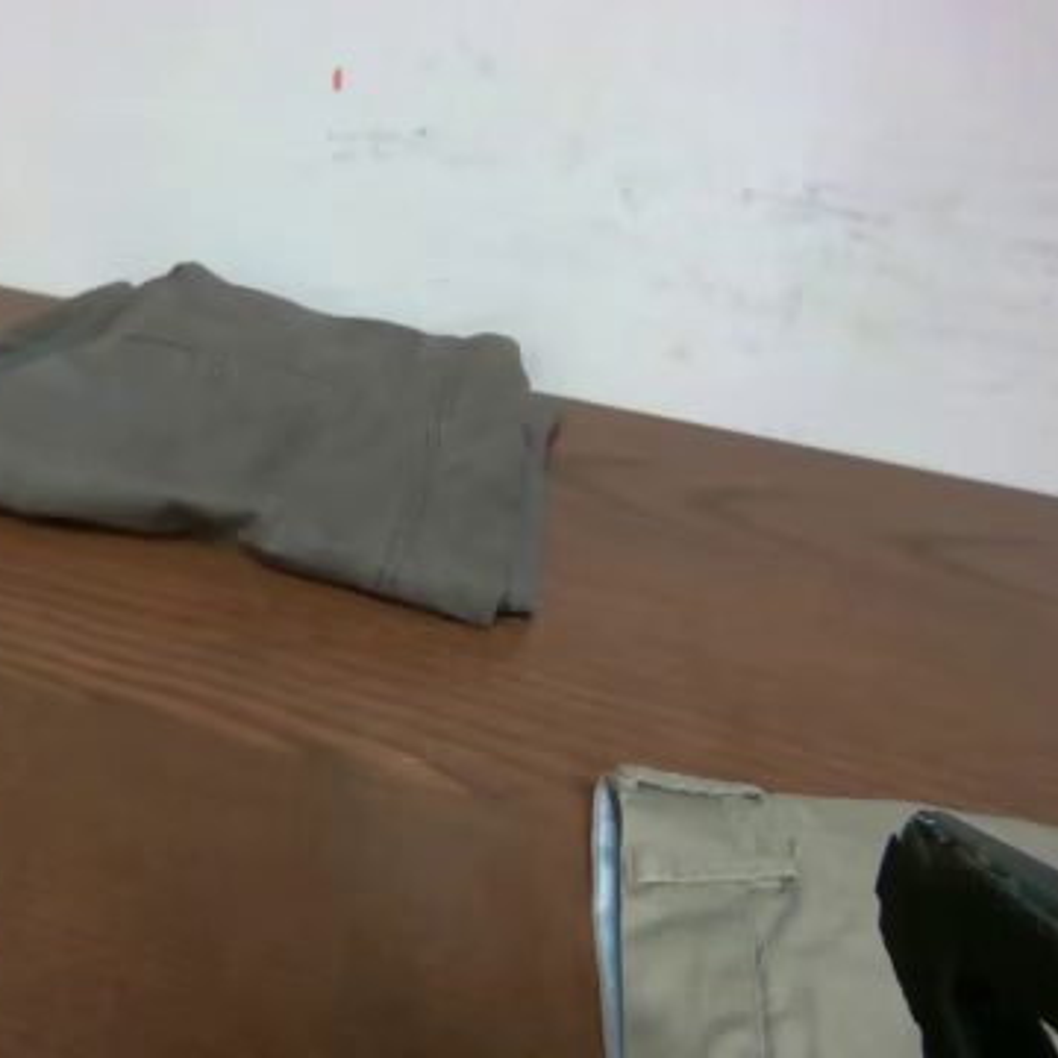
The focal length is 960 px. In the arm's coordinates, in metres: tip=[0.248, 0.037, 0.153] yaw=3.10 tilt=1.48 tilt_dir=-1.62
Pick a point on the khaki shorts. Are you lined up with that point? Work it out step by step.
Khaki shorts: pixel (780, 894)
Where the gripper would land if it went straight down: below the picture
Offset right in the picture ≈ 0.120 m
Offset up in the picture ≈ 0.114 m
Picture right, in the arm's axes = (cos(yaw), sin(yaw)) = (cos(3.10), sin(3.10)) = (-0.999, 0.042)
Picture up, in the arm's axes = (-sin(yaw), cos(yaw)) = (-0.042, -0.999)
Move = offset right × picture right + offset up × picture up = 0.120 × (-0.999, 0.042) + 0.114 × (-0.042, -0.999) = (-0.125, -0.109) m
Target = tip + move = (0.248, 0.037) + (-0.125, -0.109) = (0.123, -0.072) m
Length of the move = √((-0.125)² + (-0.109)²) = 0.166 m
Lined up (within 0.02 m)? 0.166 ≥ 0.02, so no
